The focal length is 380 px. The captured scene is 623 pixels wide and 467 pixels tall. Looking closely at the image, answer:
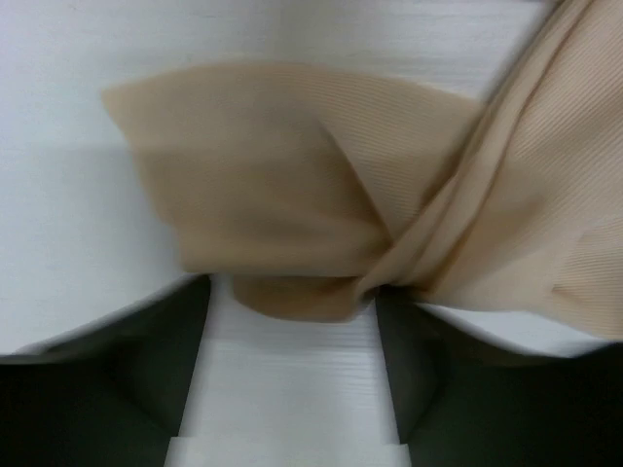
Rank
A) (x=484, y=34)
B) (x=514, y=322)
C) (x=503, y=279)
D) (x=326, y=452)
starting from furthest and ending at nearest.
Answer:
(x=326, y=452)
(x=514, y=322)
(x=503, y=279)
(x=484, y=34)

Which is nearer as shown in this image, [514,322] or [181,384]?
[181,384]

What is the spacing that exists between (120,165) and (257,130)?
51 millimetres

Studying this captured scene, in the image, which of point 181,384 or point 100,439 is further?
point 181,384

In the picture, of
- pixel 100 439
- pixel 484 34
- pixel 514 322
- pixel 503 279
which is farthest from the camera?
pixel 514 322

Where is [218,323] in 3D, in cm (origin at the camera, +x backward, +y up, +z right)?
(-17.3, -3.9, -3.9)

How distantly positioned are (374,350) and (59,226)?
0.14m

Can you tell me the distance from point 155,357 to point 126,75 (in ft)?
0.26

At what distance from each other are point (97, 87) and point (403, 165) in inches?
3.62

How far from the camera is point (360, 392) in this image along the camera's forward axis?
200 mm

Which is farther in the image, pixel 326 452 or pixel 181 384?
pixel 326 452

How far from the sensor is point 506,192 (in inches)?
4.21

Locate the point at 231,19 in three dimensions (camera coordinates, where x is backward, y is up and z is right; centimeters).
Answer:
(-9.8, 5.6, -1.9)

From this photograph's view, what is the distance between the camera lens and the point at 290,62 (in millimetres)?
101

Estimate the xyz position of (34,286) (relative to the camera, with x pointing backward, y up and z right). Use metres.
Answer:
(-0.167, -0.022, -0.119)

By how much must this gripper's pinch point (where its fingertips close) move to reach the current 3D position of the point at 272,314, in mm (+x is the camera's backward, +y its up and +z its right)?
(4, -13, -7)

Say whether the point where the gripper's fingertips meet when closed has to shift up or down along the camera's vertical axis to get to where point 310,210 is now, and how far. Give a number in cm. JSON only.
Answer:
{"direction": "up", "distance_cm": 2.5}

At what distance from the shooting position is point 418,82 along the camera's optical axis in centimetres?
10.1

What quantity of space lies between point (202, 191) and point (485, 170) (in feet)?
0.28

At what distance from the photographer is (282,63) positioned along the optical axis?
3.97 inches

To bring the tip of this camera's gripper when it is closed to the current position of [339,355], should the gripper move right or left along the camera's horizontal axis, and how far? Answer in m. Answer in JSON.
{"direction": "right", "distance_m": 0.022}

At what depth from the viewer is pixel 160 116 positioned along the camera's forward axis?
0.11 m

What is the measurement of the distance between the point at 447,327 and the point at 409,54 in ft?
0.23

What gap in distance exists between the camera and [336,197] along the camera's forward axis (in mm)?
117

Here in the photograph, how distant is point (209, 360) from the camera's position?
19.1 cm

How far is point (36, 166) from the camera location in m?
0.13

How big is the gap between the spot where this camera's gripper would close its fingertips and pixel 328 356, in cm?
5.5
